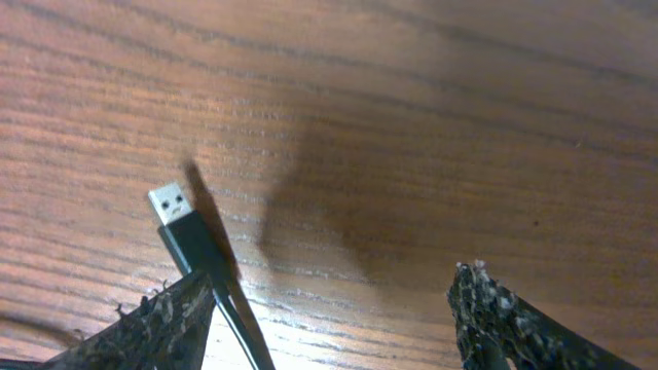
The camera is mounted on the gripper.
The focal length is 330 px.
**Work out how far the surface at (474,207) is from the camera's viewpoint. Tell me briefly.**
The camera sees the surface at (474,207) at a depth of 12.7 cm.

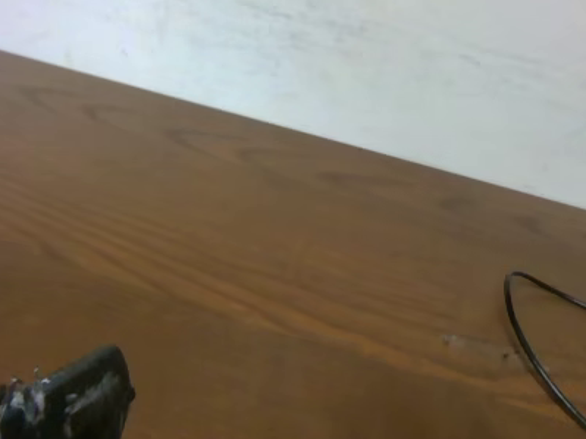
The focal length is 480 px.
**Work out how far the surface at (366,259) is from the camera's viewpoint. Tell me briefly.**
The camera sees the surface at (366,259) at a depth of 41.3 cm.

